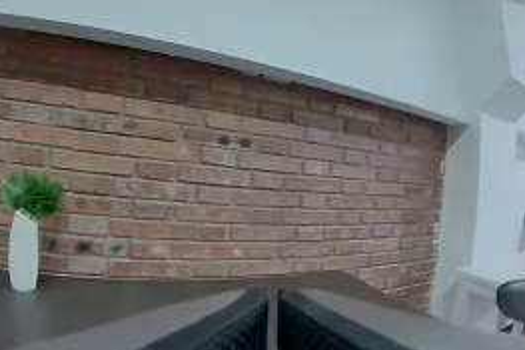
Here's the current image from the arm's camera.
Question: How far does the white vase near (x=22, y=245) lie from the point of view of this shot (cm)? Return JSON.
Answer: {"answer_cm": 59.2}

